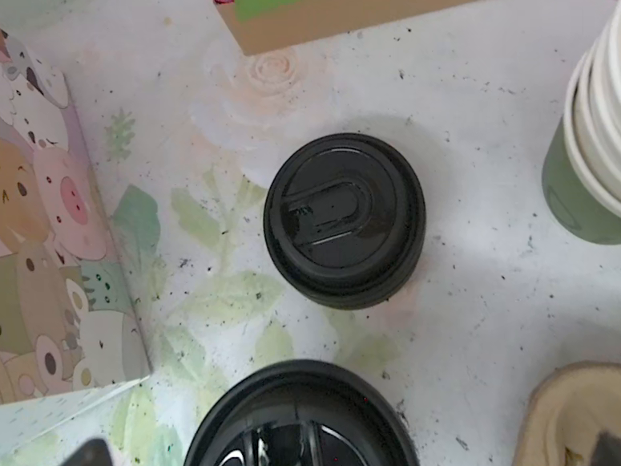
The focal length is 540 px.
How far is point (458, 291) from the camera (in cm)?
31.1
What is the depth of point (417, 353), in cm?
30.5
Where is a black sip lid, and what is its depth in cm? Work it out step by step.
Pixel: (345, 193)
Endpoints: (264, 221), (425, 221)
Apparent size = 425 − 264 = 161 px
True size ≈ 8.4 cm
Depth = focal length × true size / apparent size = 540 × 8.4 / 161 = 28.2 cm
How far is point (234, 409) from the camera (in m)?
0.205
